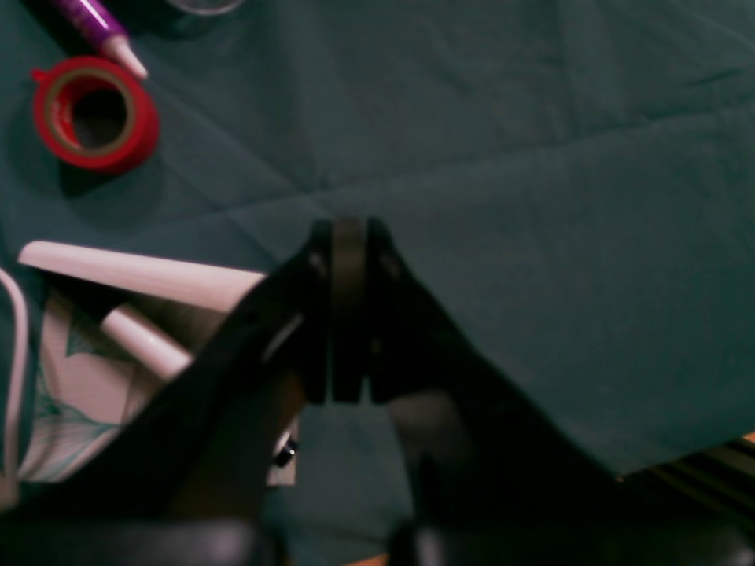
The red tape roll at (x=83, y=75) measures 5.0 cm across.
